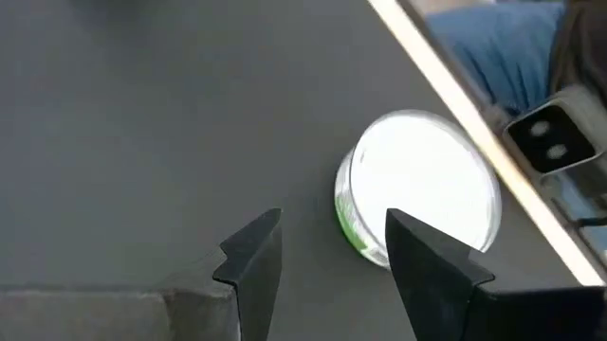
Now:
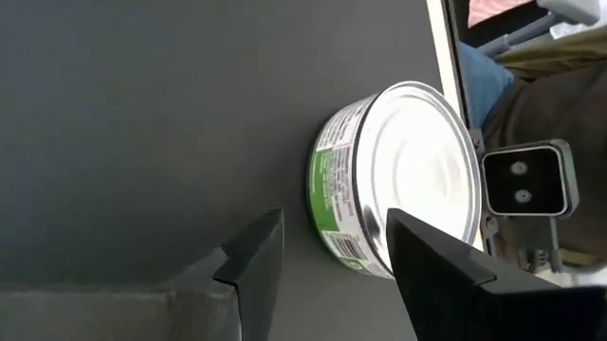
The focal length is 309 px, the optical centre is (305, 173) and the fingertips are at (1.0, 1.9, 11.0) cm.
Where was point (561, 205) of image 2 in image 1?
[593, 149]
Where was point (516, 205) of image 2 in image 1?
[556, 160]
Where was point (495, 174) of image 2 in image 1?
[523, 140]
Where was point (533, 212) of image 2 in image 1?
[575, 162]
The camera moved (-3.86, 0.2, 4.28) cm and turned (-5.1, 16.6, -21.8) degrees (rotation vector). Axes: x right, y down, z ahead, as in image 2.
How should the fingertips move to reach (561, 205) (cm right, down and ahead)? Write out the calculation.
Match in image 1: (593, 149)
Lens distortion: small
Corrected for the turn = (593, 149) rotated by (5.1, -16.6, 21.8) degrees = (455, 203)
Disparity in x = 455 − 561 = -106 px
Pixels from centre = 455 − 305 = 150 px
Depth = (focal length × move right − pixels from centre × move ahead) ÷ disparity = (309 × (-3.86) − 150 × 4.28) ÷ (-106) = (-1192.74 − 642) ÷ (-106) = -1834.74 ÷ (-106) = 17.3 cm
Right of the camera ≈ 14.5 cm
Down from the camera ≈ 1.8 cm
Offset = (right, down, depth) − fingertips = (14.5, 1.8, 17.3) − (1.0, 1.9, 11.0) = (13.5, -0.1, 6.3) cm
Would the fingertips close on that exact spot? no
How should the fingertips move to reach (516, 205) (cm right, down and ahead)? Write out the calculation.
Match in image 1: (556, 160)
Lens distortion: small
Corrected for the turn = (556, 160) rotated by (5.1, -16.6, 21.8) degrees = (428, 201)
Disparity in x = 428 − 516 = -88 px
Pixels from centre = 428 − 305 = 123 px
Depth = (focal length × move right − pixels from centre × move ahead) ÷ disparity = (309 × (-3.86) − 123 × 4.28) ÷ (-88) = (-1192.74 − 526.44) ÷ (-88) = -1719.18 ÷ (-88) = 19.5 cm
Right of the camera ≈ 13.5 cm
Down from the camera ≈ 2.0 cm
Offset = (right, down, depth) − fingertips = (13.5, 2.0, 19.5) − (1.0, 1.9, 11.0) = (12.5, 0.1, 8.5) cm
Would the fingertips close on that exact spot? no
